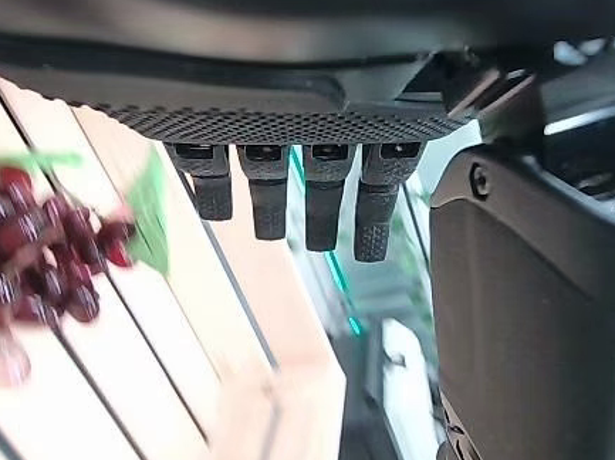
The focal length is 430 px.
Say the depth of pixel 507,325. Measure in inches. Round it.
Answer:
about 3 in
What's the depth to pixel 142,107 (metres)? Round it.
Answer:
about 0.07 m
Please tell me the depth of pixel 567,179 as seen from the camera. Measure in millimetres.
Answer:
about 67 mm
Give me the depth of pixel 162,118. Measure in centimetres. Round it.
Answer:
about 8 cm
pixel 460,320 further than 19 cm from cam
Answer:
no
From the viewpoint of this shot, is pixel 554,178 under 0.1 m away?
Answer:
yes
